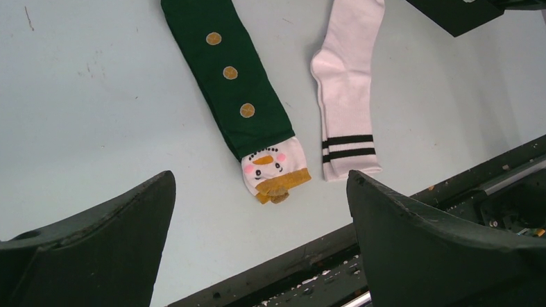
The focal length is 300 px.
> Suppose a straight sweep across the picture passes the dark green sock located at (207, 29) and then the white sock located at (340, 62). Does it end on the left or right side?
right
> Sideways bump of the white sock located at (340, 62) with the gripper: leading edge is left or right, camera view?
right
